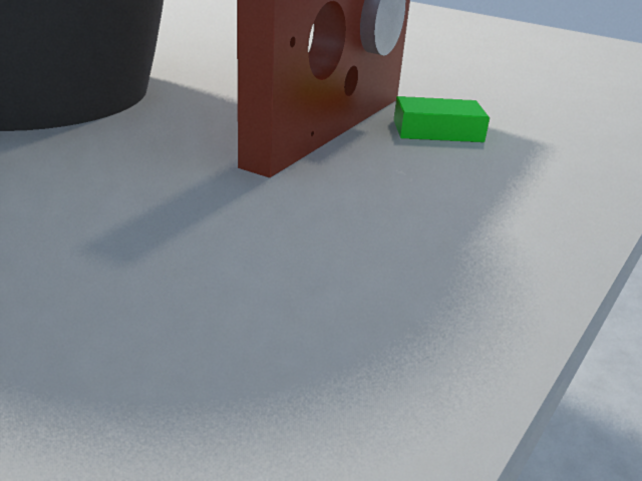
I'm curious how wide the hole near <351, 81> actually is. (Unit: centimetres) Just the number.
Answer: 2.1
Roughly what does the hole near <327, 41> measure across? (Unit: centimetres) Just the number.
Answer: 4.8
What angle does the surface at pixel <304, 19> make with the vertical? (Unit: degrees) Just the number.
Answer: 0
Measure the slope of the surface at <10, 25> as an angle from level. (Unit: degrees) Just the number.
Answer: 78
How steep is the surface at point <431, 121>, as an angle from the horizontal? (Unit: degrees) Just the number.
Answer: 90
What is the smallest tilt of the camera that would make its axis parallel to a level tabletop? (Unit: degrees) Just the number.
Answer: 31
